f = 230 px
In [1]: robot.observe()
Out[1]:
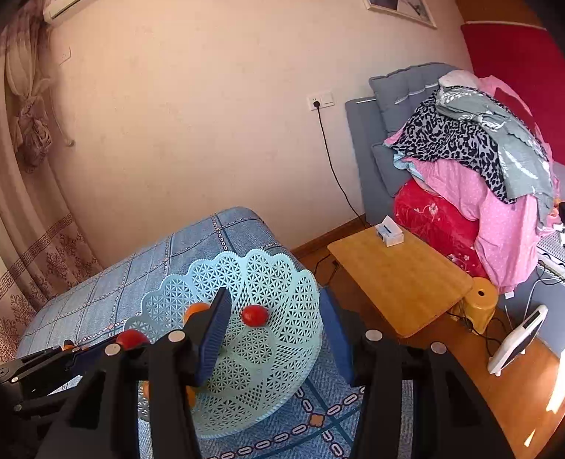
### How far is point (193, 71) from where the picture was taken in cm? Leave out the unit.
87.5

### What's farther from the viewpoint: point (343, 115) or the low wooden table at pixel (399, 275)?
point (343, 115)

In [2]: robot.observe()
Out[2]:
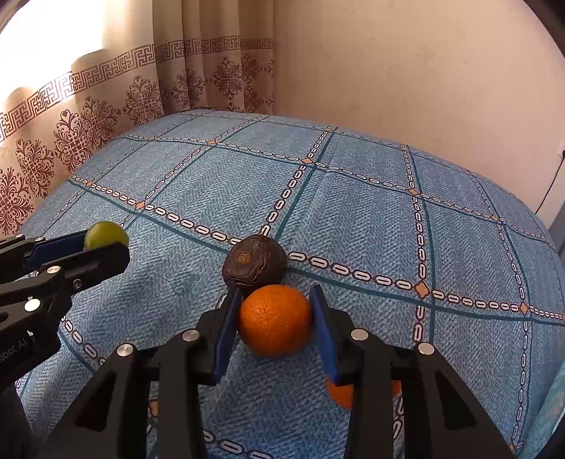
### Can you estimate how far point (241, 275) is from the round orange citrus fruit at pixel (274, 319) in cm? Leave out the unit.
4.1

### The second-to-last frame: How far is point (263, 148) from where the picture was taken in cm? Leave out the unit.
117.3

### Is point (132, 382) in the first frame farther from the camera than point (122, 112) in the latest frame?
no

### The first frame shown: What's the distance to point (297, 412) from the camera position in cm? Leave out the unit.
13.9

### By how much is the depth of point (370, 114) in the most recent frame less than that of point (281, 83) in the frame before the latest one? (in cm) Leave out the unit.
23.7

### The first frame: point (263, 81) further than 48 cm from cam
yes

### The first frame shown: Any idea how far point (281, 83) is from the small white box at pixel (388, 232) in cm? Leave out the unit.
95.5

